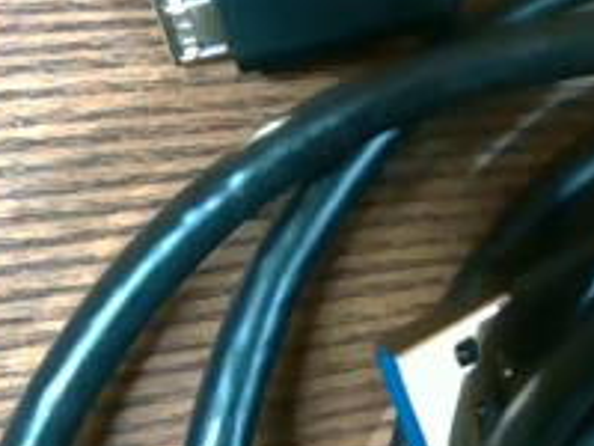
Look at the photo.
distance camera pixel 87,1
Report lengths in mm. Roughly is fine. -> That's 92 mm.
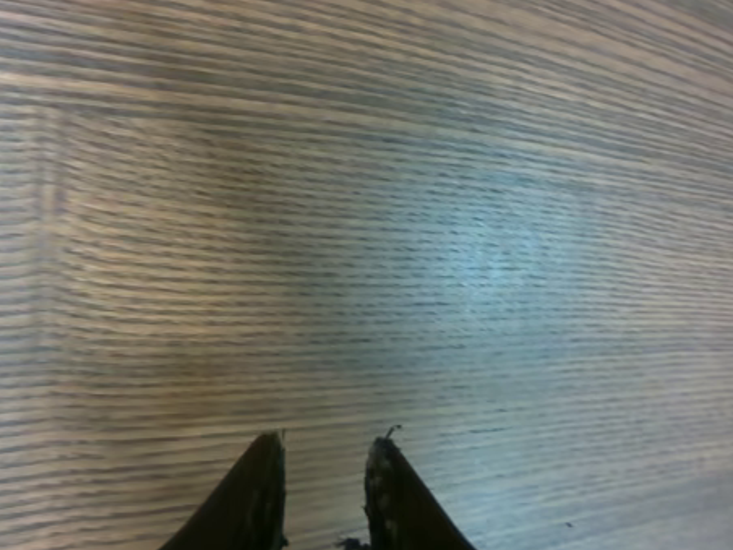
distance camera pixel 362,409
Report lengths in mm. Roughly is fine. -> That's 130 mm.
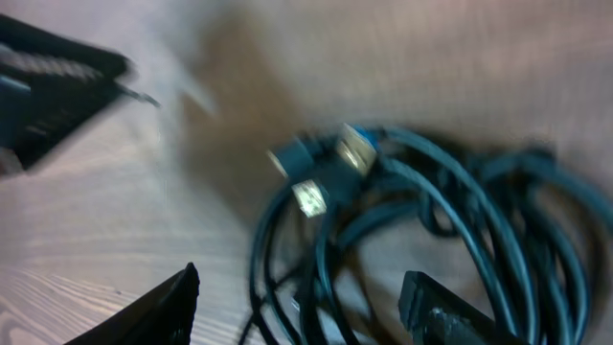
distance camera pixel 454,15
Report lengths in mm. Roughly is fine. -> That's 130 mm.
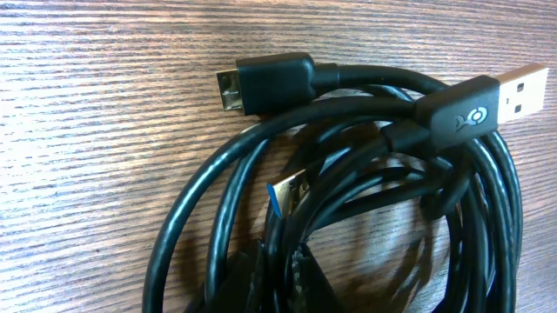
distance camera pixel 460,128
Report lengths in mm. Roughly is fine. -> That's 75 mm.
